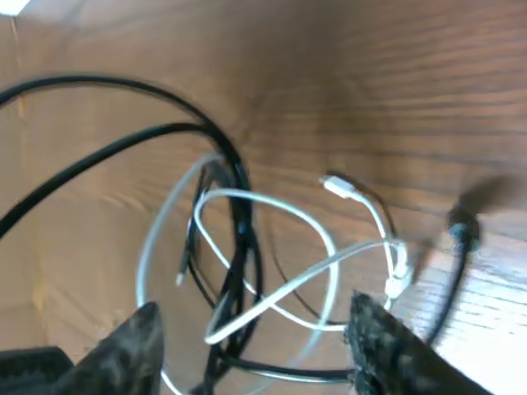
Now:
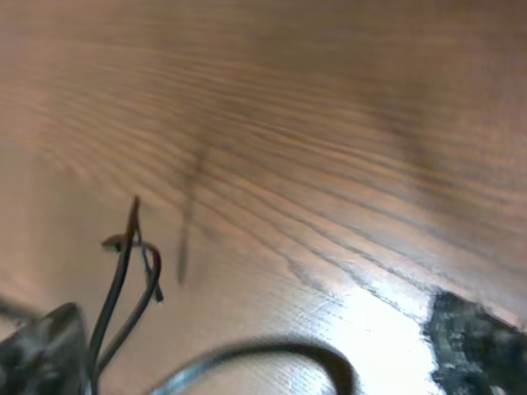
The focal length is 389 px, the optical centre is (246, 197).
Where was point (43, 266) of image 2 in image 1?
[120, 300]
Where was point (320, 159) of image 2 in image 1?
[326, 124]
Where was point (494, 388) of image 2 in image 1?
on the gripper
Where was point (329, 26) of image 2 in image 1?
[307, 3]
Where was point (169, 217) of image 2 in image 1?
[211, 222]
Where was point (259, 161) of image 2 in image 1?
[275, 144]
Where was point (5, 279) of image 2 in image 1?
[93, 321]
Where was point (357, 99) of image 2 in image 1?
[345, 58]
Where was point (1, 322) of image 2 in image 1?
hidden
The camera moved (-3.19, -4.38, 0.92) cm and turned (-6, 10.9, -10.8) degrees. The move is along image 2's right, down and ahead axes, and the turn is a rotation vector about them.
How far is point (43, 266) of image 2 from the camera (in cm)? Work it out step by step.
Same point in image 1: (120, 300)
Lens distortion: small
Without the rotation = (120, 300) rotated by (6, -10.9, 10.8) degrees = (21, 231)
Parallax in y = 231 - 266 = -35 px
Pixels from centre = 231 - 197 = 34 px
Depth = (focal length · move down - pixels from centre · move ahead) / parallax = (389 · (-4.38) - 34 · 0.92) / (-35) = (-1703.82 - 31.28) / (-35) = -1735.1 / (-35) = 49.6 cm
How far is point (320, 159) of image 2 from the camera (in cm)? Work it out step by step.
Same point in image 1: (326, 124)
Lens distortion: small
Without the rotation = (326, 124) rotated by (6, -10.9, 10.8) degrees = (268, 93)
Parallax in y = 93 - 159 = -66 px
Pixels from centre = 93 - 197 = -104 px
Depth = (focal length · move down - pixels from centre · move ahead) / parallax = (389 · (-4.38) - (-104) · 0.92) / (-66) = (-1703.82 - (-95.68)) / (-66) = -1608.14 / (-66) = 24.4 cm
